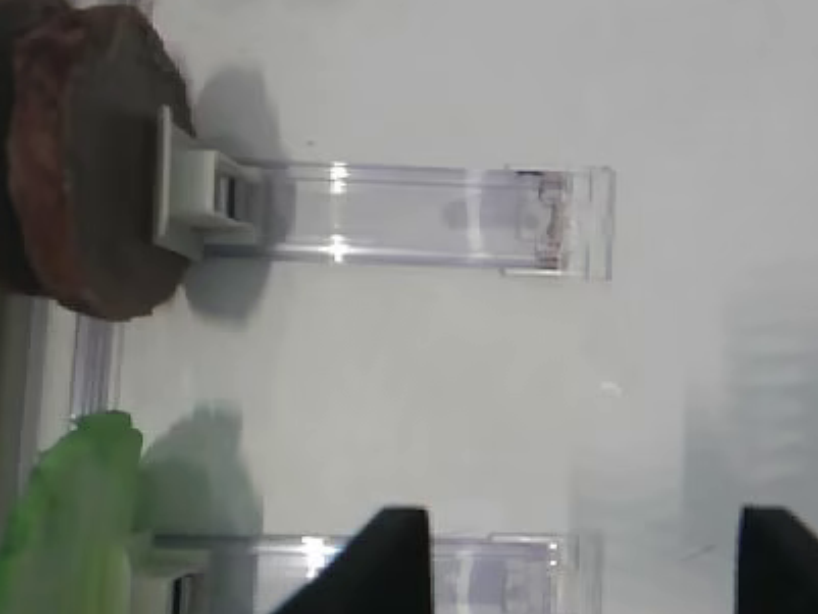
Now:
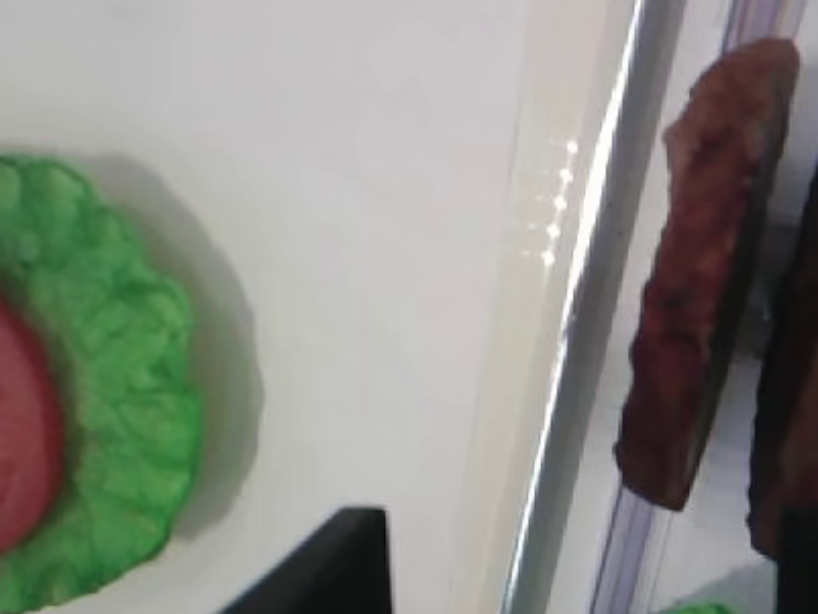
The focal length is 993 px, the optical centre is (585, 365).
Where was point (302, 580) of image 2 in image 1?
on the gripper
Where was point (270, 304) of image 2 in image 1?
out of view
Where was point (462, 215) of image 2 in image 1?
out of view
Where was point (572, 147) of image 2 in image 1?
out of view
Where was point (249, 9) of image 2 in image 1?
out of view
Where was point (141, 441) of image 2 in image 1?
out of view
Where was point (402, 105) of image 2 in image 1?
out of view
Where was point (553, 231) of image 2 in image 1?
out of view
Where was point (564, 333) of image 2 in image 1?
hidden
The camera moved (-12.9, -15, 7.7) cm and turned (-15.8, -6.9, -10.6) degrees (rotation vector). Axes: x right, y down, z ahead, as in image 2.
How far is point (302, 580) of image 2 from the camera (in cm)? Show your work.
Match in image 1: it moves with the camera, so can't triangulate
Estimated depth ≈ 9.7 cm
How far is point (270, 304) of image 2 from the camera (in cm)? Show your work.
Match in image 1: out of view, so can't triangulate
Estimated depth ≈ 26.3 cm
